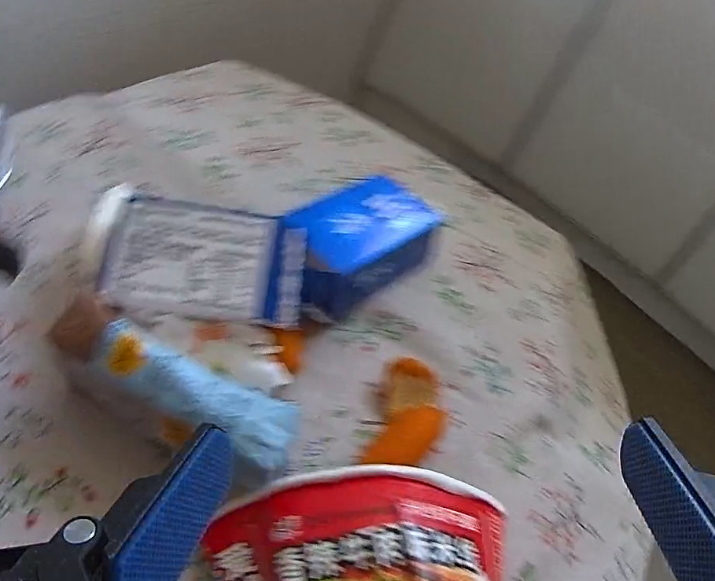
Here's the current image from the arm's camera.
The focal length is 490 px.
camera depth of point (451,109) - 37.6 inches
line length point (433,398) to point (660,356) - 30.9 inches
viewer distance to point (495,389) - 11.9 inches
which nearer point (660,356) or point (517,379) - point (517,379)
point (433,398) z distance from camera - 10.6 inches
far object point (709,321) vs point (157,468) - point (709,321)
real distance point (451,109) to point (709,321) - 27.8 inches
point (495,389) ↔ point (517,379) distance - 0.9 inches
